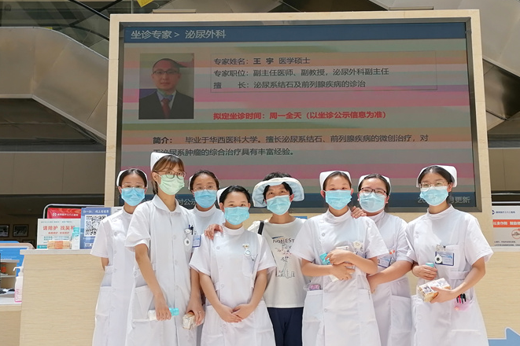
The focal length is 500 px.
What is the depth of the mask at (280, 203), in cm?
298.0
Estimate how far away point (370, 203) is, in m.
2.81
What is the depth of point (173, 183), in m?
2.66
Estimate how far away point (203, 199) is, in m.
3.05
